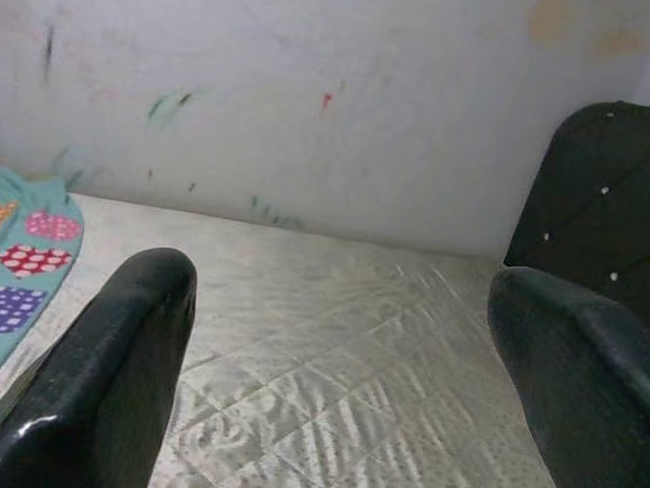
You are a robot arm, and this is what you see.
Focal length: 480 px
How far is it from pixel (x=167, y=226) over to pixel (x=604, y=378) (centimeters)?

I get 121.0 centimeters.

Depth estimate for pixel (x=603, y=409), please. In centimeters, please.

It's about 6.7 centimeters away.

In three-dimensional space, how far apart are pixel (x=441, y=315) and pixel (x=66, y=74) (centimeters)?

108.7 centimeters or so.

